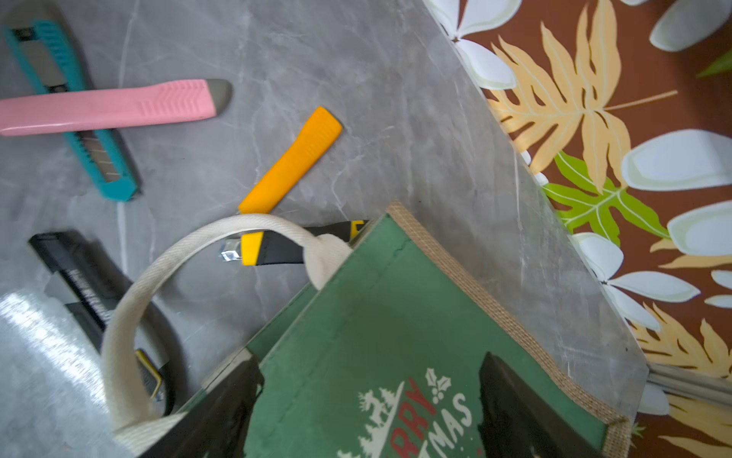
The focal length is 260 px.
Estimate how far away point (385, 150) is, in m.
0.324
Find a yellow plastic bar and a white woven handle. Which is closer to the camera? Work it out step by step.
Yellow plastic bar: pixel (318, 134), depth ≈ 27.5 cm
White woven handle: pixel (138, 426), depth ≈ 12.7 cm
Comparison: 12.7 < 27.5
Answer: white woven handle
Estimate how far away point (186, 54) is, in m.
0.249
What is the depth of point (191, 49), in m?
0.251
